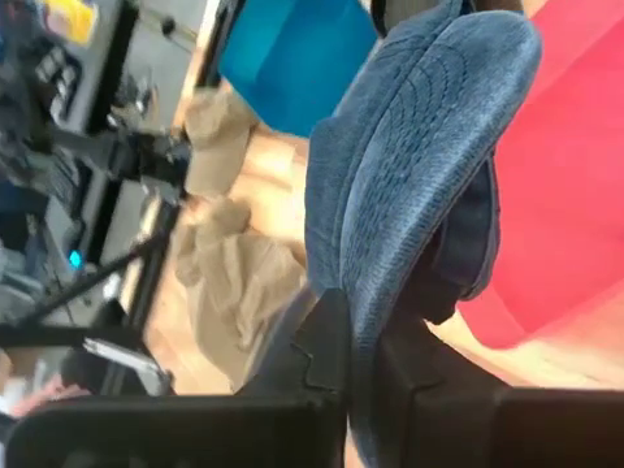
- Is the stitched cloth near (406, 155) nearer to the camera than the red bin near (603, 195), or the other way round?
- the stitched cloth
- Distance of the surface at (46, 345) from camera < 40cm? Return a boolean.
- false
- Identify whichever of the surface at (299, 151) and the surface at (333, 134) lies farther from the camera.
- the surface at (299, 151)
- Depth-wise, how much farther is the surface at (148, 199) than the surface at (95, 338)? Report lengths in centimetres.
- 14.2cm
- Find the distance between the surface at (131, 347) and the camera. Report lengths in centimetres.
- 86.7cm
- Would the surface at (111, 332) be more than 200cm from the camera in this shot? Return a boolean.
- false
